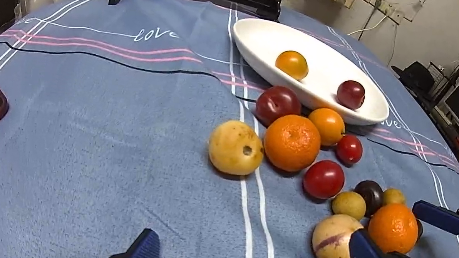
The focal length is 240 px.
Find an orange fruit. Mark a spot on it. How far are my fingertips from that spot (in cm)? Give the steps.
Where the fingertips would meet: pixel (252, 224), depth ≈ 13.1 cm
Orange fruit: pixel (290, 139), depth ≈ 17.3 cm
Forward = object depth − fingertip depth = 17.3 − 13.1 = 4.2 cm
Right of the fingertips ≈ 2.8 cm
Down from the fingertips ≈ -5.2 cm
Straight-line distance = √(forward² + right² + down²) = √(4.2² + 2.8² + (-5.2)²) = 7.2 cm
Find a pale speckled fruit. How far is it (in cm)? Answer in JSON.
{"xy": [333, 232], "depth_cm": 13.8}
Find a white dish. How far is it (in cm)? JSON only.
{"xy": [260, 41], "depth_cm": 33.8}
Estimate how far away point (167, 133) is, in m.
0.170
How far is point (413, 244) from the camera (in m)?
0.152
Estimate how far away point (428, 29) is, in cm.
101.8
